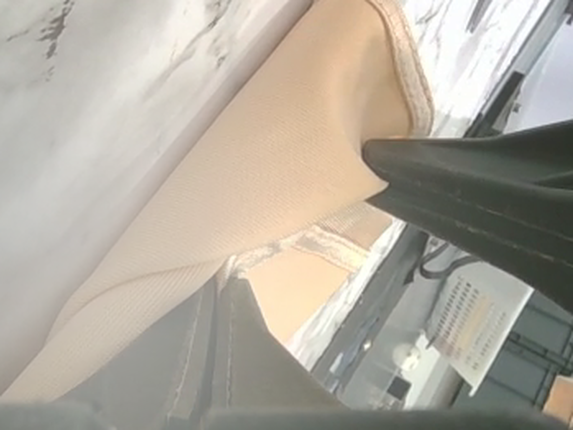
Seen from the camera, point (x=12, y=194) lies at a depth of 3.4 inches.
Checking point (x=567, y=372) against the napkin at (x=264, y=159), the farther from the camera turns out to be point (x=567, y=372).
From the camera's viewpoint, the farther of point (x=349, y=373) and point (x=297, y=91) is point (x=349, y=373).
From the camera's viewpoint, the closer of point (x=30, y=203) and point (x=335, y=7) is point (x=30, y=203).
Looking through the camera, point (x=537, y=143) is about 5.8 inches away.
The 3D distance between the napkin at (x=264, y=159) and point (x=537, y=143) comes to 2.6 inches.
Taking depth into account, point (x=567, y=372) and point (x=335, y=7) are 110.2 inches apart.
